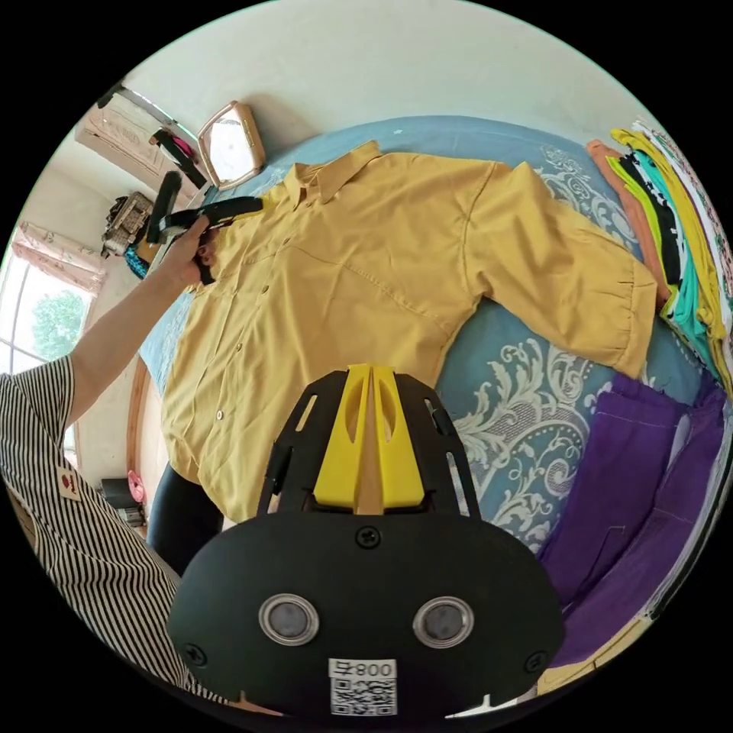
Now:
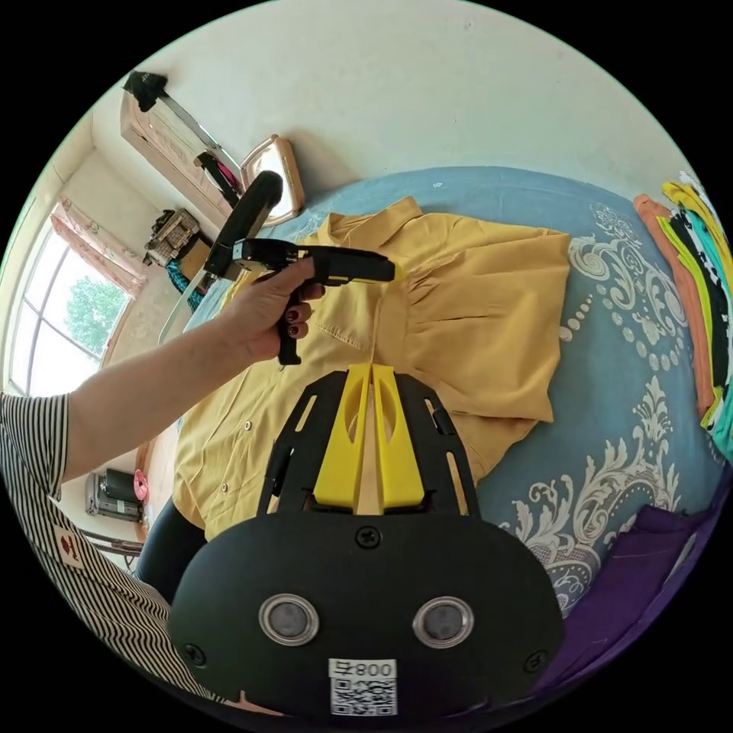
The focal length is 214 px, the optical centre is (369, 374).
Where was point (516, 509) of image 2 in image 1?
[493, 370]
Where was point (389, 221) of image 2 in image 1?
[352, 162]
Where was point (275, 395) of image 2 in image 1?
[260, 320]
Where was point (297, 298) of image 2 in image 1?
moved
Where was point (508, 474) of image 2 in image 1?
[479, 341]
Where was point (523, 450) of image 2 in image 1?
[488, 321]
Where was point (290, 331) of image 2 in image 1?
moved
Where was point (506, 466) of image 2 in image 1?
[476, 334]
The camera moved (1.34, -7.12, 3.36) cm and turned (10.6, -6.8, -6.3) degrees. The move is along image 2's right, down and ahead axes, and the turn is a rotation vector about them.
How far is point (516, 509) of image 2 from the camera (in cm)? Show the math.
Match in image 1: (493, 370)
Lens distortion: too large to triangulate
Depth by eye ≈ 13.5 cm
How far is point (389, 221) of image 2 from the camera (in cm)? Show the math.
Match in image 1: (352, 162)
Lens distortion: too large to triangulate
Depth by eye ≈ 32.0 cm
